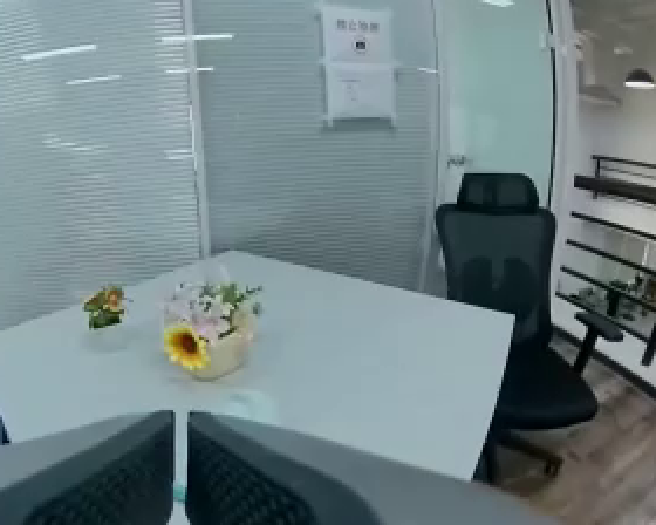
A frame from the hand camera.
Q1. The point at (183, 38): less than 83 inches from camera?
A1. yes

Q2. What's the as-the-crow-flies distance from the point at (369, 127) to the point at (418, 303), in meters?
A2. I get 0.849 meters.

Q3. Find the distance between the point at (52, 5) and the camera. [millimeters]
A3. It's about 844 millimeters away.

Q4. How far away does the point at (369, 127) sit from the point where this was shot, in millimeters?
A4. Approximately 1533 millimeters.

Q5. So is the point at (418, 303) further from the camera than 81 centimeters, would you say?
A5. yes

